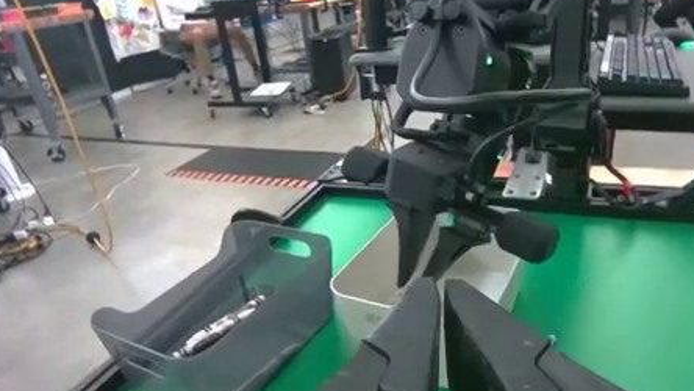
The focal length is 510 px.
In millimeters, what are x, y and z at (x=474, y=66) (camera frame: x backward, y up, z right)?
(-315, 81, 81)

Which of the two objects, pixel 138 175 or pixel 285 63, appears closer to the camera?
pixel 138 175

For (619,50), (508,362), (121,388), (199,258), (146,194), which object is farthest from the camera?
(146,194)

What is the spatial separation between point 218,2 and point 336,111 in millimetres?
1246

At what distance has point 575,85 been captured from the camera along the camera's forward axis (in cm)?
58.6

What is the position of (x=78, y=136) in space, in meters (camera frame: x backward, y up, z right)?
(-4.503, 0.491, -2.249)

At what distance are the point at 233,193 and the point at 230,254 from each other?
251.7 centimetres

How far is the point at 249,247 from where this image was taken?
1.897 feet

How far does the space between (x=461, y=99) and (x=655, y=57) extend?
0.917 m

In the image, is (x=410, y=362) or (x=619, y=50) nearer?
(x=410, y=362)

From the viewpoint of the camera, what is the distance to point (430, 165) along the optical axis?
35.3 cm

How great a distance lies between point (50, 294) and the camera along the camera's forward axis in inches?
90.95

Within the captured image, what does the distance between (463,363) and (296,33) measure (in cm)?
543.0

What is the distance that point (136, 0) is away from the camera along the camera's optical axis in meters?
5.697

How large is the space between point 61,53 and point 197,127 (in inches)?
44.47

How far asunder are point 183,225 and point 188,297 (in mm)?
2309

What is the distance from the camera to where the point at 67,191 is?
11.114 ft

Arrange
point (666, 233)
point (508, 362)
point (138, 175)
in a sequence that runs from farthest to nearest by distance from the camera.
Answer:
point (138, 175) > point (666, 233) > point (508, 362)

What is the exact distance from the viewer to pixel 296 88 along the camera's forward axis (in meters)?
4.727

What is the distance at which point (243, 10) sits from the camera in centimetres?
418.5

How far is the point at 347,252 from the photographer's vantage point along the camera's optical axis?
0.643 metres

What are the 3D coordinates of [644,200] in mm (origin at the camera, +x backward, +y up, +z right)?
(-610, -6, 379)

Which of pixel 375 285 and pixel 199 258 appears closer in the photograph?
pixel 375 285
